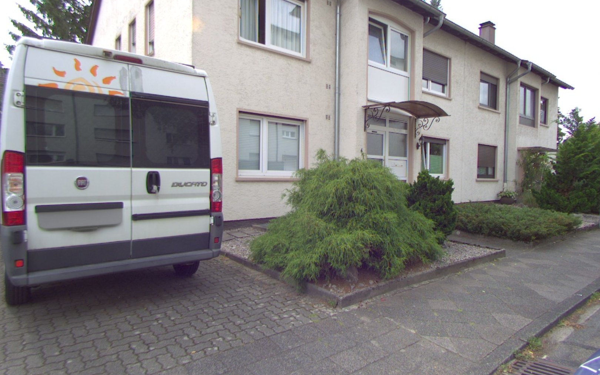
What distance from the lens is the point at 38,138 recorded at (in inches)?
124

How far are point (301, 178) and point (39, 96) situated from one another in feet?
11.0

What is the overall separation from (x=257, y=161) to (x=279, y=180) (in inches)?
25.2

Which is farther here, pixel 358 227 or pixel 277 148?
pixel 277 148

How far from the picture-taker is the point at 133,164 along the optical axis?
363cm

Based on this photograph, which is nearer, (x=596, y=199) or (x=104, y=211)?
(x=104, y=211)

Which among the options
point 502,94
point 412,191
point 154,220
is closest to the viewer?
point 154,220

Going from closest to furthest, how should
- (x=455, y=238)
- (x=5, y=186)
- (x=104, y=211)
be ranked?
(x=5, y=186) → (x=104, y=211) → (x=455, y=238)

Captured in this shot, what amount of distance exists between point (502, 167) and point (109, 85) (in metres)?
16.0

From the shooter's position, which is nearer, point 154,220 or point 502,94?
point 154,220

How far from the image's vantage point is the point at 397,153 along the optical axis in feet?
35.4

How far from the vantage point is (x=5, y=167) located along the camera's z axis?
3060mm

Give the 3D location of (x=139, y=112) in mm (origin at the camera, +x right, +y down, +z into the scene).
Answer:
(-1589, -718, 3624)

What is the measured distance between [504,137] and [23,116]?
16.8m

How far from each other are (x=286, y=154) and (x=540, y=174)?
12284mm

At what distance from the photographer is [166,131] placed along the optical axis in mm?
3808

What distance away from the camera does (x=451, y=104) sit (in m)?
12.9

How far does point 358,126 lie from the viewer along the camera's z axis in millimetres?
8922

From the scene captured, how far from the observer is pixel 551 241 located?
7993mm

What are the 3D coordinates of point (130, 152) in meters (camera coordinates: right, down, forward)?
(-1.67, -0.33, 3.61)

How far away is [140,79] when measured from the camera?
3689mm

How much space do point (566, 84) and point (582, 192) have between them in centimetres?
1096

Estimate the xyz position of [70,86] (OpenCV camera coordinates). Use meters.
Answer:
(-2.10, -0.89, 3.35)
